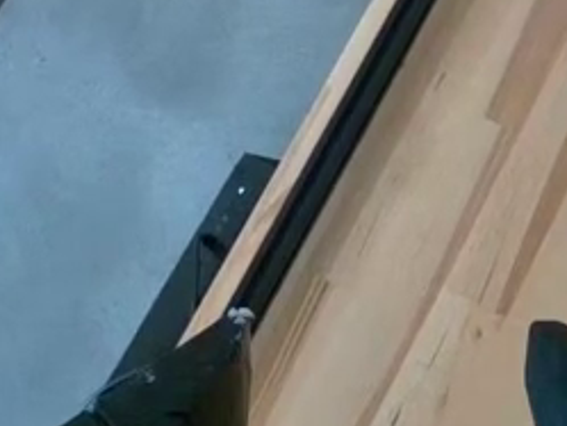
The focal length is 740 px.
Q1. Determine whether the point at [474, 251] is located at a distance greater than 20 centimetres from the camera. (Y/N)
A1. Y

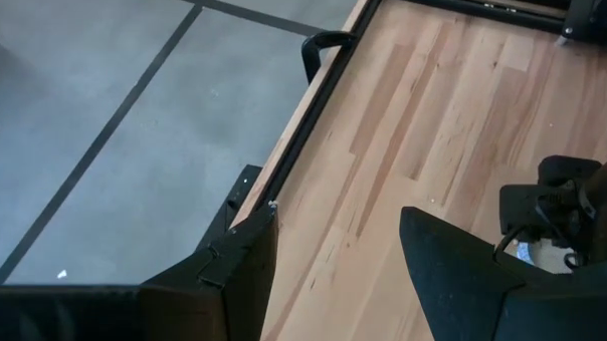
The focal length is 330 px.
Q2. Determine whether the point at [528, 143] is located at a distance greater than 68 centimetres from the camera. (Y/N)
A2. N

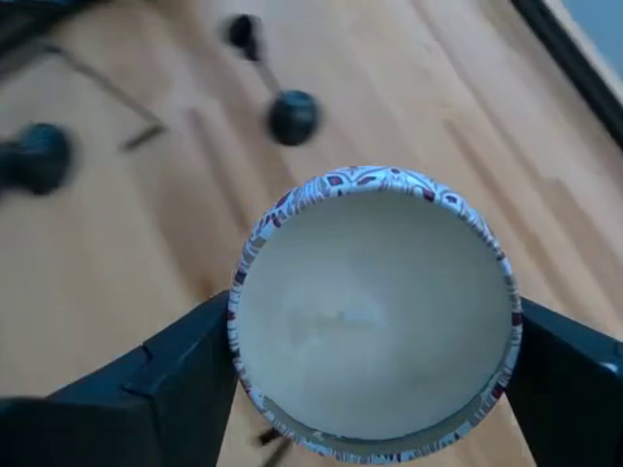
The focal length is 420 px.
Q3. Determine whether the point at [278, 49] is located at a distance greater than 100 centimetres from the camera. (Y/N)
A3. N

